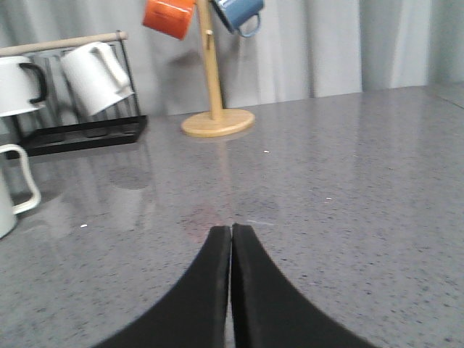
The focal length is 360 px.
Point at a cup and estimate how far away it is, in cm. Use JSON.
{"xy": [97, 77], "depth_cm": 57.5}
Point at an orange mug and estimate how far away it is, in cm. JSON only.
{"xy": [167, 16], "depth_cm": 56.8}
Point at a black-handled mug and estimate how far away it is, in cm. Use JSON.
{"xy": [32, 67], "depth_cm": 59.4}
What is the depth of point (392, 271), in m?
0.265
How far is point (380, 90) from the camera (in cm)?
73.4
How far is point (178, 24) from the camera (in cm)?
57.9
